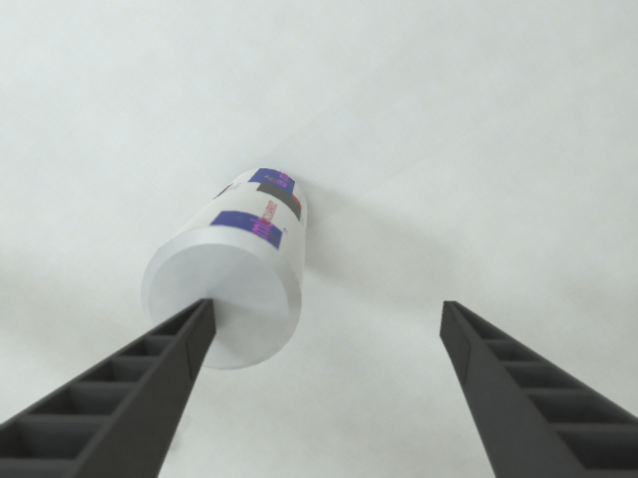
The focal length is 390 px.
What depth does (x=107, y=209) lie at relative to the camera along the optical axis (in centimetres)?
25.2

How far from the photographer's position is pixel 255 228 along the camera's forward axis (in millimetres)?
128

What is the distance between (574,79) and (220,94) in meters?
0.21

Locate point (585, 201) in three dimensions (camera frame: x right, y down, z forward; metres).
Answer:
(0.174, -0.024, 0.254)

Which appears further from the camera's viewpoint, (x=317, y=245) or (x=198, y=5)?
(x=317, y=245)

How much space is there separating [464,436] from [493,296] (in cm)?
12.6

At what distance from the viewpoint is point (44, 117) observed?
23.3 cm

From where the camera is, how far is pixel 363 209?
0.25 metres

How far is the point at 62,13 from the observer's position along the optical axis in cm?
21.6

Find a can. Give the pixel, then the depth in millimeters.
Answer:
[237,268], 121 millimeters

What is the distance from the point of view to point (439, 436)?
31.5cm

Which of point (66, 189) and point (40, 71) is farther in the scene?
point (66, 189)

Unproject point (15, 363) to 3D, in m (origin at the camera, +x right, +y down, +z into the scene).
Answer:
(-0.224, 0.092, 0.288)

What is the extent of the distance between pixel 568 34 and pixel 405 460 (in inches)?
12.77

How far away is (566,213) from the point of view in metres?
0.26

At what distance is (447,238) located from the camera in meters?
0.26

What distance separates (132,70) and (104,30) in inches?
0.95

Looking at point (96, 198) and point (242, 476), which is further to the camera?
point (242, 476)
